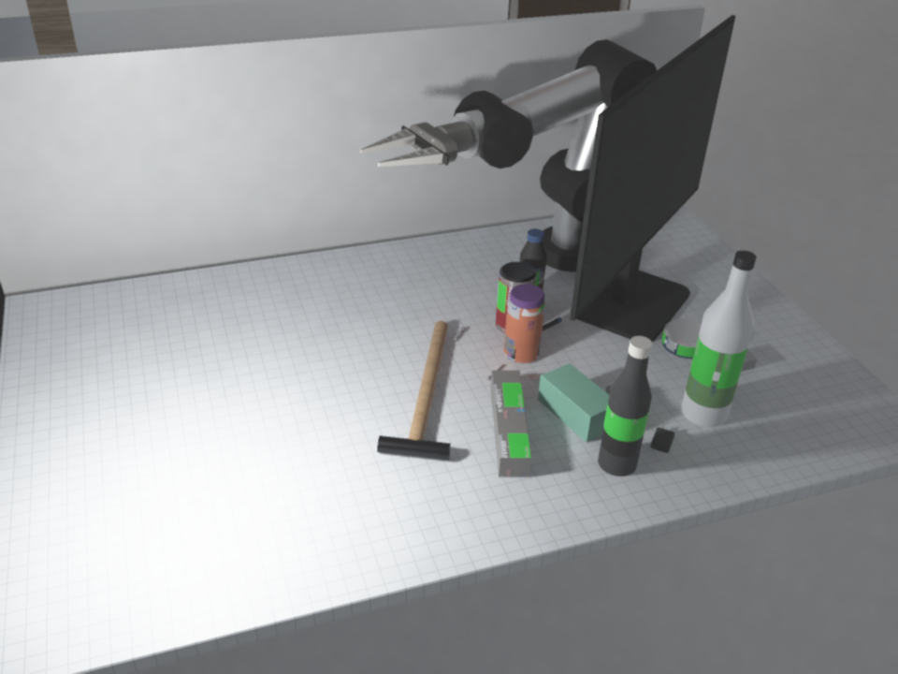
The depth at the charger seen at <662, 439> is 141 centimetres.
In camera coordinates, the jar seen at <524, 323> has a depth of 152 centimetres.
The distance between the lens and the block seen at <574, 401> is 142 centimetres.
The depth at point <181, 391> is 149 centimetres.
